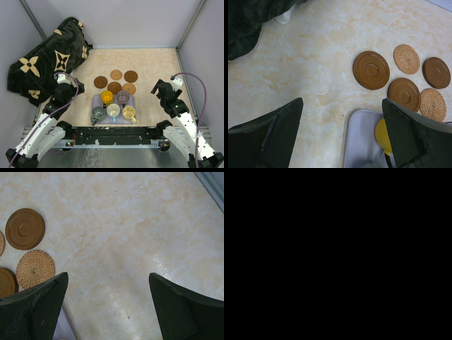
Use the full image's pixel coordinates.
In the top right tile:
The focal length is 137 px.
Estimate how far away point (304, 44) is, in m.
0.336
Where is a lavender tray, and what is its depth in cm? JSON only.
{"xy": [362, 140], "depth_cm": 32.2}
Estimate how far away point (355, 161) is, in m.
0.305
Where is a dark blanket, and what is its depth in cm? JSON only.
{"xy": [242, 28], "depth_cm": 21.8}
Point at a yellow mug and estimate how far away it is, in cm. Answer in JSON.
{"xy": [382, 134], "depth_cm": 30.3}
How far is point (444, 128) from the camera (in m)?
0.071
